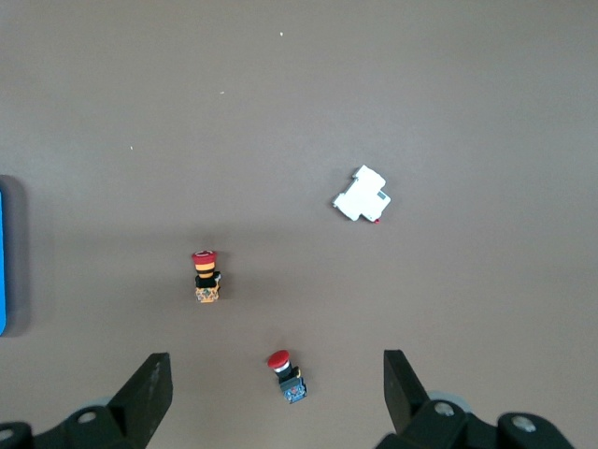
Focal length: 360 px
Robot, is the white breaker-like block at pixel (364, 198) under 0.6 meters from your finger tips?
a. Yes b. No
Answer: a
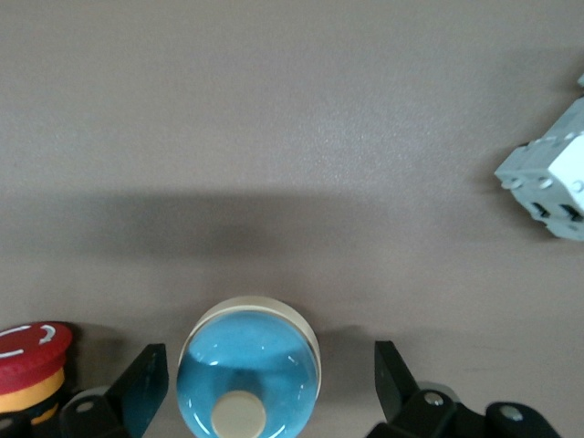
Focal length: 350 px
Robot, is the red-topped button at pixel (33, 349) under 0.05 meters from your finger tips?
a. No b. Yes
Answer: a
